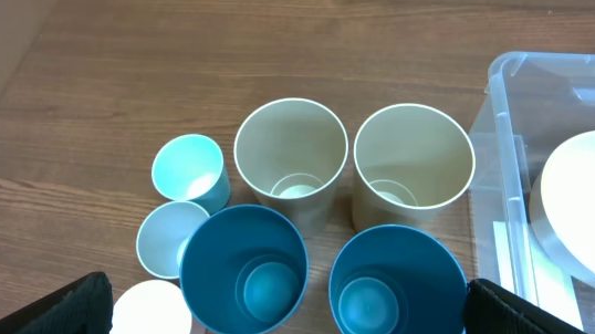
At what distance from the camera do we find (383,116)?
0.989ft

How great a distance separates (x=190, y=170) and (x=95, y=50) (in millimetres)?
319

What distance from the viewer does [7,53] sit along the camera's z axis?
0.548 meters

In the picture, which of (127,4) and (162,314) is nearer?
(162,314)

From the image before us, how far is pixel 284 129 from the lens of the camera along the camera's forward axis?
1.104 feet

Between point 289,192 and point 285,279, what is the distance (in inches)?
4.10

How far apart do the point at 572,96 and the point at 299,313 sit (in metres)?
0.367

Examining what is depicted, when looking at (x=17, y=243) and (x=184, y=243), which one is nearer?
(x=184, y=243)

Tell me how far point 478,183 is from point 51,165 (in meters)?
0.558

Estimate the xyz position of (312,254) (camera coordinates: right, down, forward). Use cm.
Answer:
(1.7, 10.1, 41.3)

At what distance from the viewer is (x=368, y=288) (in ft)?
1.200

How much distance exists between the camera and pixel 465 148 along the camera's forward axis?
0.281m

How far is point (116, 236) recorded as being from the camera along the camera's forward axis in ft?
1.432

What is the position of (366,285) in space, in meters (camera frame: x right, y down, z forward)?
(0.070, 0.121, 0.366)

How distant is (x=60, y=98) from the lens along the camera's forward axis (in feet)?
1.750

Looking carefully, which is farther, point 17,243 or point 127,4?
point 127,4

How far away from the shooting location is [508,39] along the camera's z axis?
0.525 meters

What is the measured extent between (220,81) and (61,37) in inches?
12.00

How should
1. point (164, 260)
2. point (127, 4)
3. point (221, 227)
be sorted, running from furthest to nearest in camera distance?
point (127, 4) → point (164, 260) → point (221, 227)

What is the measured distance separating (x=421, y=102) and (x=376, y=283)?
0.256 metres

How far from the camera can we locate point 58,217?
451mm

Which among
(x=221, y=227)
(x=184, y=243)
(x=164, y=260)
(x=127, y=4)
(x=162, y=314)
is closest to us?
(x=221, y=227)

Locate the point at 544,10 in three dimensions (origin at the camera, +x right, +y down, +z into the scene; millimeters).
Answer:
(374, -237, 543)
